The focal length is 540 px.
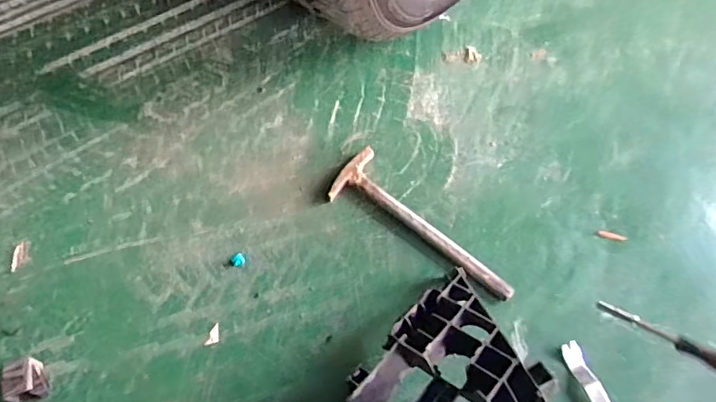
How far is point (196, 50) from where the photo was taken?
91.2 cm

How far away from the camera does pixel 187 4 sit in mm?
941

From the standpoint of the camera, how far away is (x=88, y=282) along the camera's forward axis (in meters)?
0.760

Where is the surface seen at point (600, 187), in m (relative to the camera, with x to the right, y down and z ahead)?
(0.367, -0.020, 0.831)

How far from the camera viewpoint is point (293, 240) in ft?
2.610

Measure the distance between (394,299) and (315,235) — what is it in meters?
0.152

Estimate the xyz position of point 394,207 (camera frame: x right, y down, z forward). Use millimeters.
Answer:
(54, 10, 803)

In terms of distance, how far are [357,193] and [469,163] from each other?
0.184 metres

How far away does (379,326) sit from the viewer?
731 mm

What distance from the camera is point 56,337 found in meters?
0.732

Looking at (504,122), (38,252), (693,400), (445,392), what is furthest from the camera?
(504,122)

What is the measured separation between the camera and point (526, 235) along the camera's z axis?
32.05 inches

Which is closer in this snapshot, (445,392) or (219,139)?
(445,392)

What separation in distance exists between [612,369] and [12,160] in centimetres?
93.5

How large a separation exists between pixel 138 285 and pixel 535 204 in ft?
1.957

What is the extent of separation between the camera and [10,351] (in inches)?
28.26

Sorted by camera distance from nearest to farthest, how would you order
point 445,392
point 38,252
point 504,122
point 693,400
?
point 445,392 < point 693,400 < point 38,252 < point 504,122

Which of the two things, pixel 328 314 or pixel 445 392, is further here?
pixel 328 314

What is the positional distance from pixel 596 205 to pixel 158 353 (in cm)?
66.9

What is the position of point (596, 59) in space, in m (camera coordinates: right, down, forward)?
(0.403, -0.238, 0.933)

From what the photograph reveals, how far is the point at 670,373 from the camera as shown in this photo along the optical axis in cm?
70.6

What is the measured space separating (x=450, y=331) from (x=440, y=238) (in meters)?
0.162
